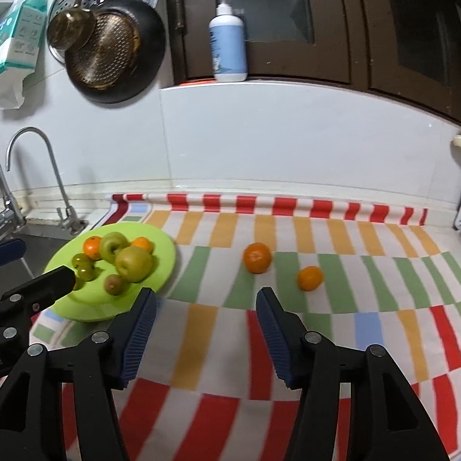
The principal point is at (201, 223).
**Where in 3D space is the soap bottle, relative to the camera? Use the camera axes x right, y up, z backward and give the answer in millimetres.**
(36, 277, -339)

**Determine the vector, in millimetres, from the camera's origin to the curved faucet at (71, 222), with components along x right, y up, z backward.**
(-298, 15, -455)

